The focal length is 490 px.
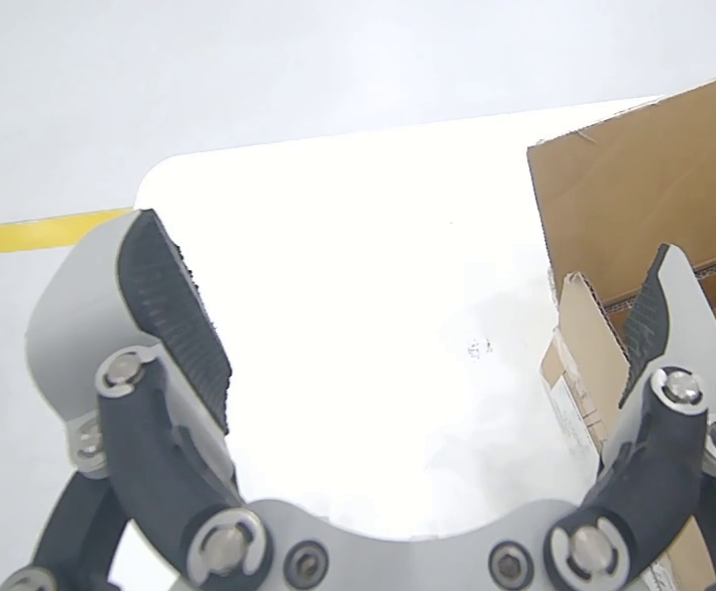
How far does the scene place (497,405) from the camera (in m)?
0.448

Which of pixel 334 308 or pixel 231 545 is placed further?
pixel 334 308

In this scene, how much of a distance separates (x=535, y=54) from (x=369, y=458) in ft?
4.278

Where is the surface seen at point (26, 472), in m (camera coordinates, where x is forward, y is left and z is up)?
(1.202, 0.751, -0.399)

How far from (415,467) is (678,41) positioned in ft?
4.840

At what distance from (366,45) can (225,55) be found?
473 mm

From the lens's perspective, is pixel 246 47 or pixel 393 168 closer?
pixel 393 168

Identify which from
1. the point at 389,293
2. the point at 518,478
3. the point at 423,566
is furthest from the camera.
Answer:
the point at 389,293

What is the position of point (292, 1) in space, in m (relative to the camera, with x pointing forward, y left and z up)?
(1.569, 0.234, 1.011)

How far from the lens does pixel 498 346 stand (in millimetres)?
464

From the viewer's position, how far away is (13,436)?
4.070 ft

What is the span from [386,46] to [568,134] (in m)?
1.359

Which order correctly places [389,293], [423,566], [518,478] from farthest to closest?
[389,293] > [518,478] > [423,566]

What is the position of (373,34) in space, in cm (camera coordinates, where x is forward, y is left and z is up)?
(144.6, -4.3, 82.9)

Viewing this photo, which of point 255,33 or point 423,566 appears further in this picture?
point 255,33

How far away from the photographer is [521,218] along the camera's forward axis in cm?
50.0

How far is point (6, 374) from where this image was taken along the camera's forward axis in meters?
1.302

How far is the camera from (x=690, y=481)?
71 millimetres

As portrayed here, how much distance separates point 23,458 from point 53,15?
1596 mm

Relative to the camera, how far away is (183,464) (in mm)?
79

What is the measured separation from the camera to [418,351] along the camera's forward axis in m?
0.480

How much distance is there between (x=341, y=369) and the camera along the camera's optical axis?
0.492 metres

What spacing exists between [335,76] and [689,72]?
3.403 ft
